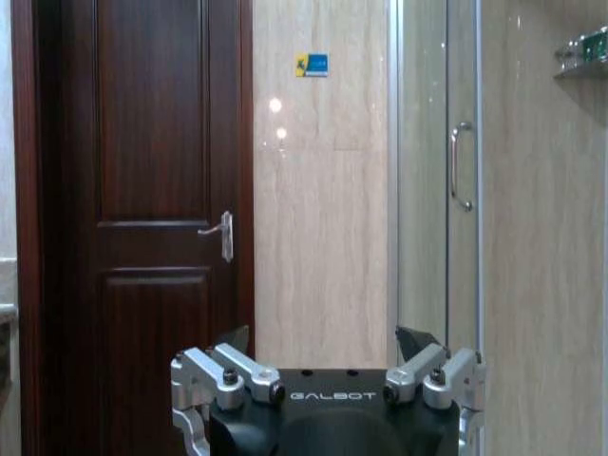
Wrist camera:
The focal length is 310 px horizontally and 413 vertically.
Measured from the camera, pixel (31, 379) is 106.3 centimetres away.
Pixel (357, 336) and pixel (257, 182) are 57.5 centimetres apart.
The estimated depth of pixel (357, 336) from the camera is 117.1 centimetres.
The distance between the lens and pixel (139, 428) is 120.2 centimetres.
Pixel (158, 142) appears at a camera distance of 121.3 centimetres.
